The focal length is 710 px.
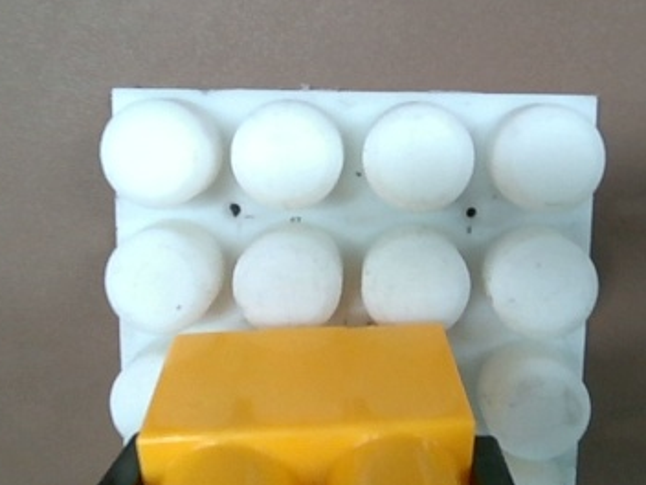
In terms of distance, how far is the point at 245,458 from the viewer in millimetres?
131

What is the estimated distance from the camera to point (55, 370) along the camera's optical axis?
20.8 cm

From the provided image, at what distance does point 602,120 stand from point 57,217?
151 millimetres

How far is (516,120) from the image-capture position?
0.550ft

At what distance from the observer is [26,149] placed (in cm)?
19.6

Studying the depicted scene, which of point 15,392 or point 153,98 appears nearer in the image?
point 153,98

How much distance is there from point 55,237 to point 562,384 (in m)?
0.14

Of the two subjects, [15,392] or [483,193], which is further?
[15,392]

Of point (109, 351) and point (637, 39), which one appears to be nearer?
point (637, 39)

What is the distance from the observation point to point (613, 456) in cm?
20.5

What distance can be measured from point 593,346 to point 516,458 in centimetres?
4.0

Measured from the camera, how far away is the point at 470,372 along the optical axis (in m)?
0.19

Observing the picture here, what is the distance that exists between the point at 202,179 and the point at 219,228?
0.02 metres

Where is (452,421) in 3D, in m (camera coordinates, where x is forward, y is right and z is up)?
(0.135, 0.024, -0.033)

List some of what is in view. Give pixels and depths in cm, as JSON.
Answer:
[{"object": "block", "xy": [311, 474], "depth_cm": 13.5}]

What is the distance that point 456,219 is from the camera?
0.612ft

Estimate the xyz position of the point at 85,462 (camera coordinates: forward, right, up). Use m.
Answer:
(0.213, -0.069, -0.063)

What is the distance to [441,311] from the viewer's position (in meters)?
0.17
